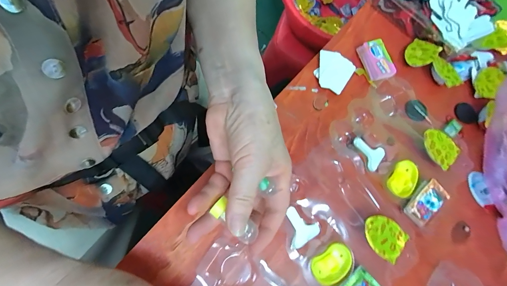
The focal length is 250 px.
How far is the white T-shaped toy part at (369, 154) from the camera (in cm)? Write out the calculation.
Edges: (352, 142), (384, 157)
Real size ≈ 4.4 cm
Apparent size = sqrt((384 - 352)^2 + (157 - 142)^2) = 35 px
Distance from the camera = focal length * real size / apparent size = 250 * 4.4 / 35 = 31.4 cm
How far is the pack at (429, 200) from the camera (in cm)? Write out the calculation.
Edges: (441, 185), (410, 218)
Real size ≈ 5.5 cm
Apparent size = sqrt((441 - 410)^2 + (218 - 185)^2) = 45 px
Distance from the camera = focal length * real size / apparent size = 250 * 5.5 / 45 = 30.6 cm
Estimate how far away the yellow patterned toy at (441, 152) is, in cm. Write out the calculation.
Edges: (424, 132), (455, 161)
Real size ≈ 5.4 cm
Apparent size = sqrt((455 - 424)^2 + (161 - 132)^2) = 42 px
Distance from the camera = focal length * real size / apparent size = 250 * 5.4 / 42 = 32.1 cm
